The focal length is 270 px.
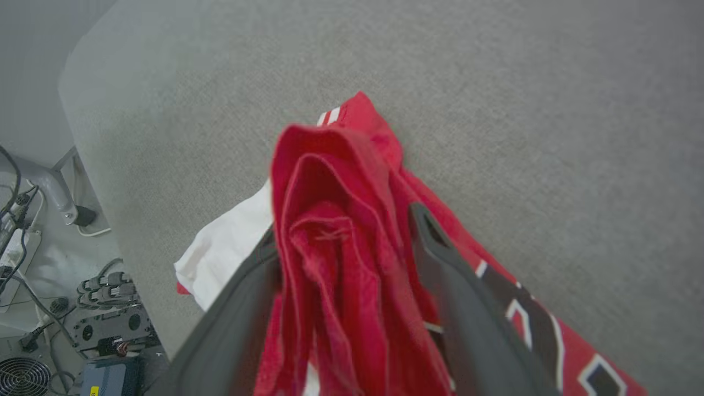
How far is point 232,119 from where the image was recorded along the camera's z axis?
231 mm

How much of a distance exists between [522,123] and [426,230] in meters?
0.13

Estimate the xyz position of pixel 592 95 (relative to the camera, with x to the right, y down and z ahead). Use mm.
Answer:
(154, -62, 165)

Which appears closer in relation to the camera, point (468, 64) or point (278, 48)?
point (468, 64)

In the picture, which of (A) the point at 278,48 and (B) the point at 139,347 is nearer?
(A) the point at 278,48

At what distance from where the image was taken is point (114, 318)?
0.44 m

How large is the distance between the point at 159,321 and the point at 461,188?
0.24 m

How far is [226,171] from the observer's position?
0.22m

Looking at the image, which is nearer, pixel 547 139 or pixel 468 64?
pixel 547 139

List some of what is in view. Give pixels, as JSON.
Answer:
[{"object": "garment", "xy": [324, 182]}]

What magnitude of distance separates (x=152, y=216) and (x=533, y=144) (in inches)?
11.67

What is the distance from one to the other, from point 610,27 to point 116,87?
47.6 cm

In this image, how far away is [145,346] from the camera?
1.457 feet

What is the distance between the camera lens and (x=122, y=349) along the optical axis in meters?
0.43

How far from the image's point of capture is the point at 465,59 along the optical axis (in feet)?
0.64

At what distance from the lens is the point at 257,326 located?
6.9cm

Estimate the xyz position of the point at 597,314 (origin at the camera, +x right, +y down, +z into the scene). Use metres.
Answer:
(0.122, 0.059, 0.127)

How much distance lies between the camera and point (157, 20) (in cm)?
32.6
